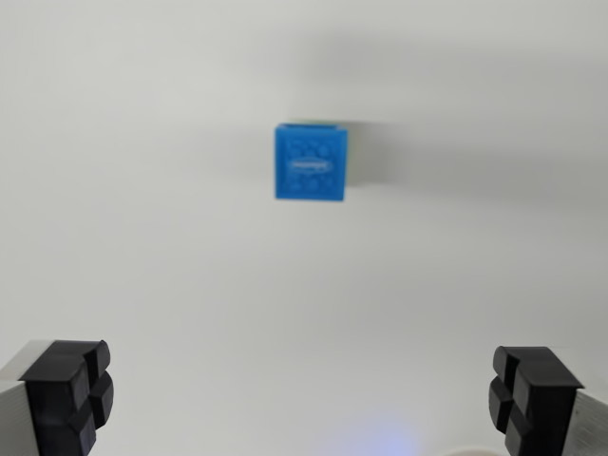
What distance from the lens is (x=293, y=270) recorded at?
49.4cm

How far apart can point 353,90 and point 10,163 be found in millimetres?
334

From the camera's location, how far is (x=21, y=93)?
0.45 meters

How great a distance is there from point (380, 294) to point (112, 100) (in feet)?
1.05

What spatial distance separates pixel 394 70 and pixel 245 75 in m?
0.14

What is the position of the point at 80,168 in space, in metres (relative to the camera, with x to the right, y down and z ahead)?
(-0.223, -0.059, 0.466)

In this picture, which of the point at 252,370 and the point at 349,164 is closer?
the point at 349,164

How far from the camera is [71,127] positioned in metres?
0.46

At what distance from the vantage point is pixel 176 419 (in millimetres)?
545

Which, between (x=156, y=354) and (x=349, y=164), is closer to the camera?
(x=349, y=164)

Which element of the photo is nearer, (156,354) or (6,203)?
(6,203)

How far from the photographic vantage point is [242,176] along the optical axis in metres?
0.47

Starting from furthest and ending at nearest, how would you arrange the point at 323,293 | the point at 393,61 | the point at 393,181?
the point at 323,293, the point at 393,181, the point at 393,61

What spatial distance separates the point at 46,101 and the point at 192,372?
309mm

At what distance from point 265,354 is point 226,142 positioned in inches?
9.06

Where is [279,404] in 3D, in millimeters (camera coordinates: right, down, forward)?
(-35, 195, 538)

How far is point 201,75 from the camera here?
441 millimetres

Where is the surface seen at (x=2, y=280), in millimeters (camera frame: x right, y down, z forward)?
(-319, 53, 499)

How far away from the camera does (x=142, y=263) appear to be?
493 mm

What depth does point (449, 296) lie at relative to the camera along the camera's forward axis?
500mm

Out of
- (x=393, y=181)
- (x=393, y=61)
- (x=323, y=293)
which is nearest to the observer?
(x=393, y=61)

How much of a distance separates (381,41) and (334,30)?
4.3cm

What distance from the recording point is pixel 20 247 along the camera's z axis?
1.604 feet
